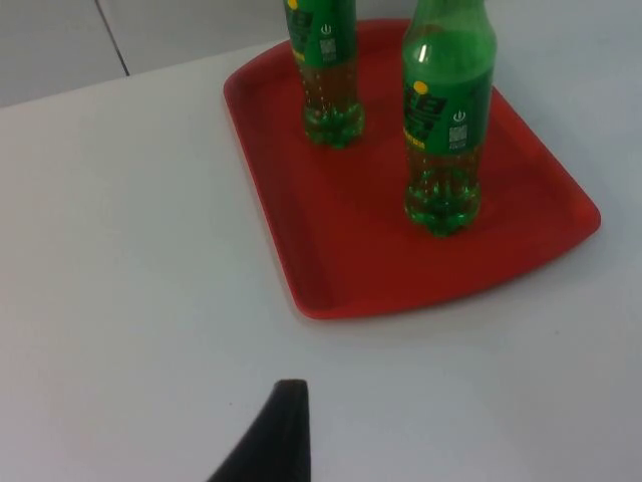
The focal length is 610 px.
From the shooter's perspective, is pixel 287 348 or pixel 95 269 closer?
pixel 287 348

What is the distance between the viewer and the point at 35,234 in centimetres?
56.8

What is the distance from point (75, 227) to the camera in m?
0.569

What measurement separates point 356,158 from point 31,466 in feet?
1.207

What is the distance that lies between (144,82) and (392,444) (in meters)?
0.504

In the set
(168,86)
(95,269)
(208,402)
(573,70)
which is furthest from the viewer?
(168,86)

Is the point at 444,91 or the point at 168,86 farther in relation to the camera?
the point at 168,86

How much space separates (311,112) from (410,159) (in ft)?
0.456

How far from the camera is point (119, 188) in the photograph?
59.7 centimetres

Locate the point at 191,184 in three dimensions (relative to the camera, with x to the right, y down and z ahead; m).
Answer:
(-0.128, -0.065, 0.591)

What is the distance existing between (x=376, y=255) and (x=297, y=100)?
229mm

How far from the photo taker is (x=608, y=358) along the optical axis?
1.418ft

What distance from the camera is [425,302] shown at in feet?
1.513

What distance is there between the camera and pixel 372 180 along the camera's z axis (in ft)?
1.851

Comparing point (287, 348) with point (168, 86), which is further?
point (168, 86)

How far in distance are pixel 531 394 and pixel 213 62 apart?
0.512 m

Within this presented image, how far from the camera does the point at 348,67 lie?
533 mm

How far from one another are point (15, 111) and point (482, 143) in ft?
1.734

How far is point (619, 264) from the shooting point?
0.482m

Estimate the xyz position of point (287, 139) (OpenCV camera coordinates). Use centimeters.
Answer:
(-3.7, -11.3, 61.4)

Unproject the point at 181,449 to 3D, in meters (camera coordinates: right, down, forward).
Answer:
(-0.098, 0.134, 0.422)

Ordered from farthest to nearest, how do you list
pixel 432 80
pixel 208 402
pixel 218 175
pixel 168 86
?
pixel 168 86 → pixel 218 175 → pixel 208 402 → pixel 432 80

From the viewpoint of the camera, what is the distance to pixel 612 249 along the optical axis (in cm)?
49.2
